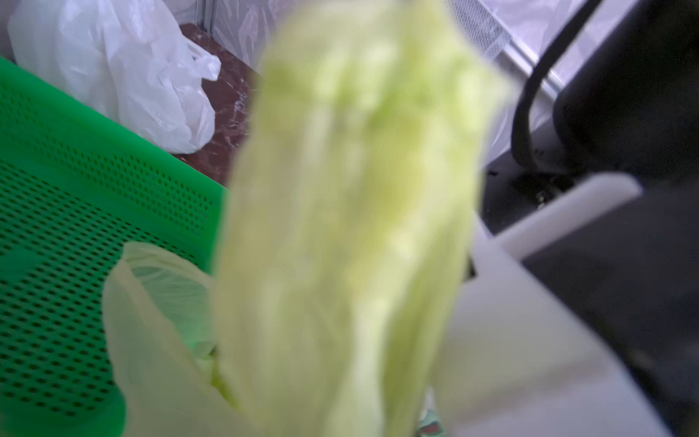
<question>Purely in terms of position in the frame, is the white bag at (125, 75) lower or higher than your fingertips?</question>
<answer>Higher</answer>
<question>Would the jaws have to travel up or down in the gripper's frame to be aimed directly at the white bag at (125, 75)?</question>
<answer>Up</answer>
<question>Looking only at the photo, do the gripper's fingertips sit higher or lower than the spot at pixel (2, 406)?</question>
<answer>Higher</answer>
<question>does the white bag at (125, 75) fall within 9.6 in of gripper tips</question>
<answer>No</answer>
